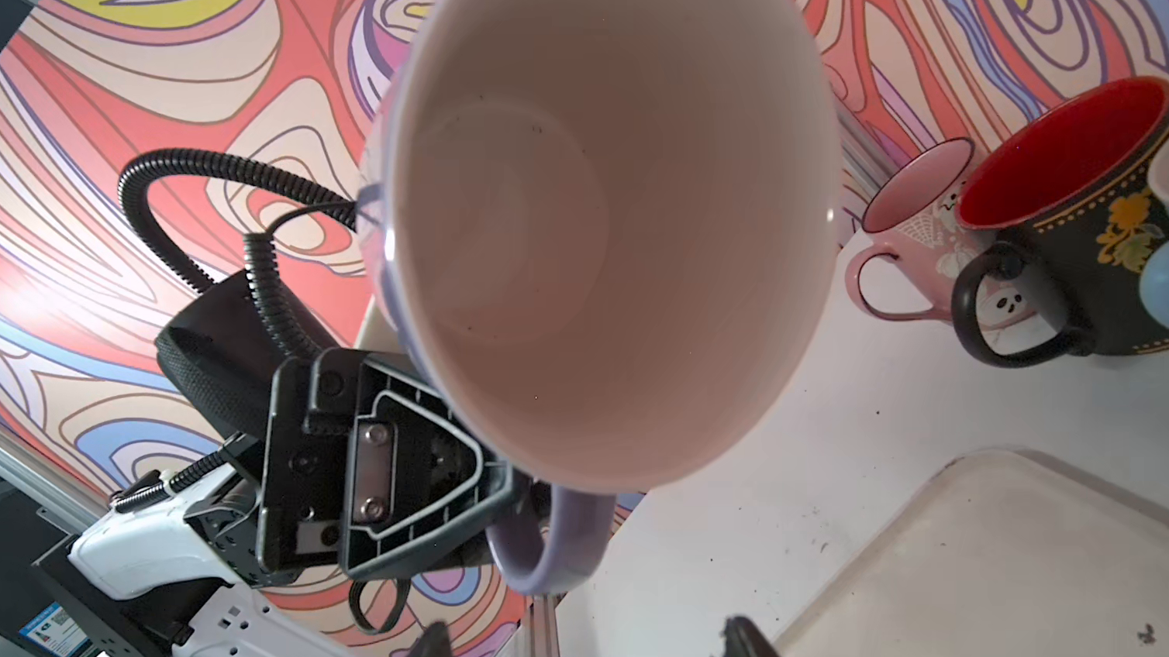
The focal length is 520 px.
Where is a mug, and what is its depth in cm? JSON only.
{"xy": [1066, 213], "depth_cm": 27.4}
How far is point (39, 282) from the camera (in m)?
0.651
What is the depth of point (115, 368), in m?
0.675
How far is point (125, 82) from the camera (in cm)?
63.3
